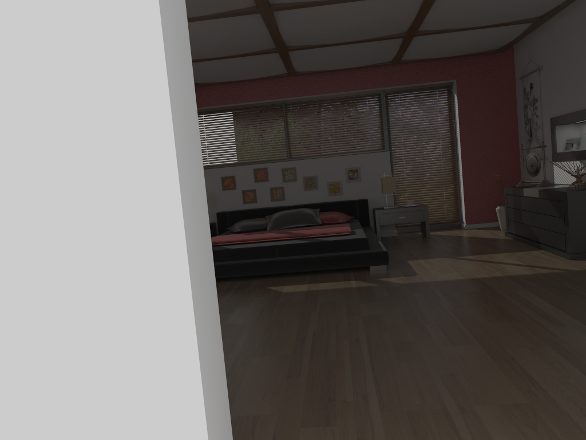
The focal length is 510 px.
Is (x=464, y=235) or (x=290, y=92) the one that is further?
(x=290, y=92)

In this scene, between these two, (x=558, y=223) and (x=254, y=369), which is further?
(x=558, y=223)

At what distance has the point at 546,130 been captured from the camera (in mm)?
6144

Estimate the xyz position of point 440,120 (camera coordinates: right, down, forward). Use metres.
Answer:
(2.13, -1.43, 7.32)

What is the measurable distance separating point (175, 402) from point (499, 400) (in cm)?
149

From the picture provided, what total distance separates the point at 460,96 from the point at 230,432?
6749 mm

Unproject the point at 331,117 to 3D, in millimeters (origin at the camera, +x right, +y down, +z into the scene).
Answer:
(558, -1507, 7446)

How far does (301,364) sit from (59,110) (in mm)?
1947

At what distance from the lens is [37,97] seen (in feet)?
3.33

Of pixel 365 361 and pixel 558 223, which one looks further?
pixel 558 223

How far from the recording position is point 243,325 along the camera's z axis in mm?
3432

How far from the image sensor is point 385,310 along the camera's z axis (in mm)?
3467

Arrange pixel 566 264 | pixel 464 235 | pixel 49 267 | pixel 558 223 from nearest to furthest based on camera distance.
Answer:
pixel 49 267, pixel 566 264, pixel 558 223, pixel 464 235

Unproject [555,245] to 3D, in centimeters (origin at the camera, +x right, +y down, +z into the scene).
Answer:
(250, 24, 483)

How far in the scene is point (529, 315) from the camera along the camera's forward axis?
121 inches

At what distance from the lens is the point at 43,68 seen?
3.31 feet

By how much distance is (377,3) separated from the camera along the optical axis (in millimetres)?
4304

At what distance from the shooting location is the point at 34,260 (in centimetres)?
105

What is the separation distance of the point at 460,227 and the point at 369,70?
8.65ft

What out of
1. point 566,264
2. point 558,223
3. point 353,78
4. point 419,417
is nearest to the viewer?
point 419,417

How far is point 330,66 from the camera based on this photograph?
257 inches

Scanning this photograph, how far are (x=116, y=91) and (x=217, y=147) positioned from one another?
265 inches

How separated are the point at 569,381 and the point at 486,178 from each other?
5421 mm
